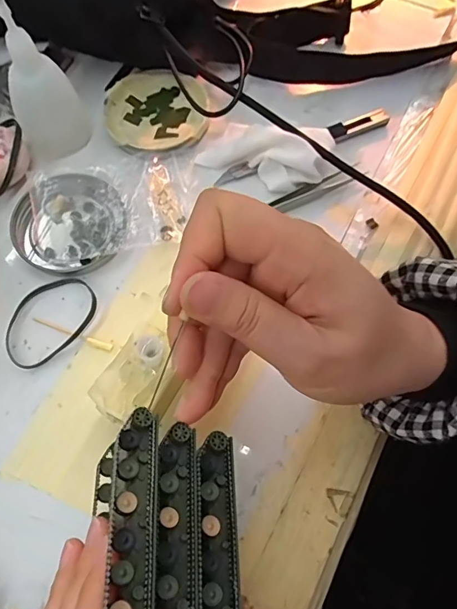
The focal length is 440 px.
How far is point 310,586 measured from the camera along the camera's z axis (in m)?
0.216

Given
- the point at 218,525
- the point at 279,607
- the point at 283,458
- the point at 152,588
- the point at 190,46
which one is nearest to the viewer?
the point at 152,588

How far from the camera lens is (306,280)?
0.168m

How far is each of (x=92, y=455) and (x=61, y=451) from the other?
0.064 feet

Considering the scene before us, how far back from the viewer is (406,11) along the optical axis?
43.2 centimetres

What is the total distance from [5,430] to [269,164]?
0.253 m

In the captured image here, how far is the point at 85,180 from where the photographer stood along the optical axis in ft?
1.090

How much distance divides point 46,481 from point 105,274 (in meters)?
0.141

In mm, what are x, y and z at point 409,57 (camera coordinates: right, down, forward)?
(134, -176, 379)

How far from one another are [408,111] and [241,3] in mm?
174

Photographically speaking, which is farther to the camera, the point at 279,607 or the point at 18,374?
the point at 18,374

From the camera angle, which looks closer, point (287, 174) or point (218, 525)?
point (218, 525)

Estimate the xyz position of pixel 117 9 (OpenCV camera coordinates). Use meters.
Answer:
(-0.080, -0.195, 0.344)

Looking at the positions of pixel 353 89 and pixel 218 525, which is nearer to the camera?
pixel 218 525

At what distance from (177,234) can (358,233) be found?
0.418 feet

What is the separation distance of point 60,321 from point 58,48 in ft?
0.807

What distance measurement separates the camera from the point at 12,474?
0.241 m

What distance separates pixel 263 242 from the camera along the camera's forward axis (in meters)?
0.167

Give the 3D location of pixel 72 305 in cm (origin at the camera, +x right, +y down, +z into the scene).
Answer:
(-10.7, 0.5, 29.3)

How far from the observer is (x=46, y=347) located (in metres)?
0.280

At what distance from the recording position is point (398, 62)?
1.253 ft

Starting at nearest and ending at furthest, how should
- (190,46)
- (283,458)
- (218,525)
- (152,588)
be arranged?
(152,588) → (218,525) → (283,458) → (190,46)

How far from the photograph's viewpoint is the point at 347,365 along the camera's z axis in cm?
17.1
